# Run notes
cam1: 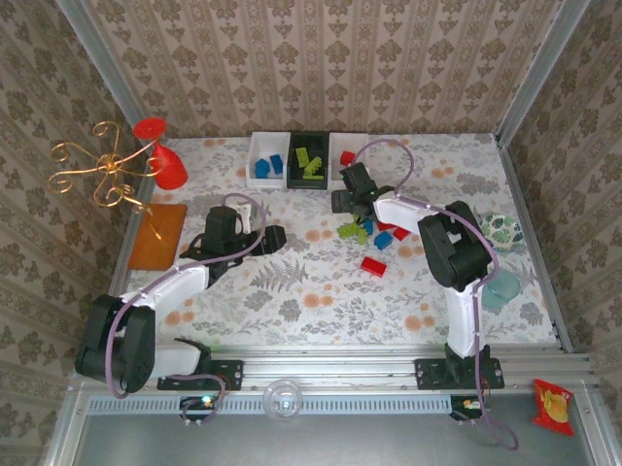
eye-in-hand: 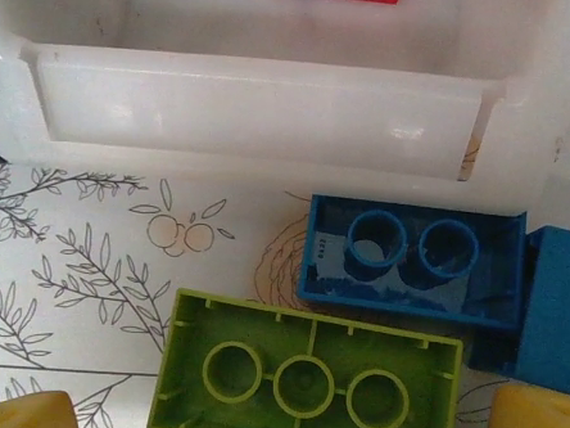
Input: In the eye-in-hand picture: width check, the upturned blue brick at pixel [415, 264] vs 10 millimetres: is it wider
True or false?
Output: True.
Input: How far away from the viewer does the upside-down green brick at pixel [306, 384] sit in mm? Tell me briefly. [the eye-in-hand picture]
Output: The camera is separated from the upside-down green brick at pixel [306, 384] by 111 millimetres.
